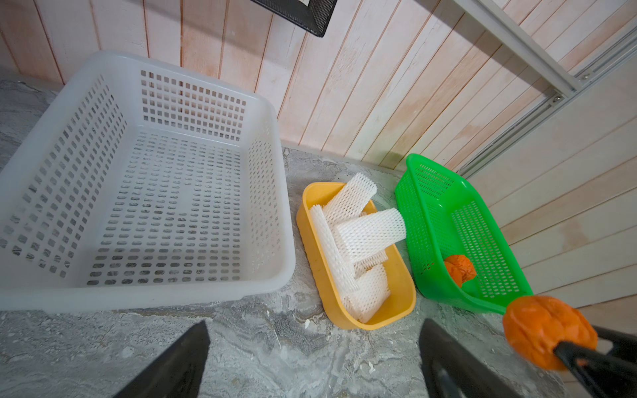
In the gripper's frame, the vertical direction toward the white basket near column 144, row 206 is down.
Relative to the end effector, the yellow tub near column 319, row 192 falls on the right.
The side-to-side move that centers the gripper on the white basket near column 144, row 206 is 24.6 cm to the left.
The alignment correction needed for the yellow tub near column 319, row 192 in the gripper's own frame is 1.3 cm to the right and 9.1 cm down.
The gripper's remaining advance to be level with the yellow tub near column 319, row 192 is 33.3 cm.
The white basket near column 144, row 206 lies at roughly 32.6 cm from the camera.
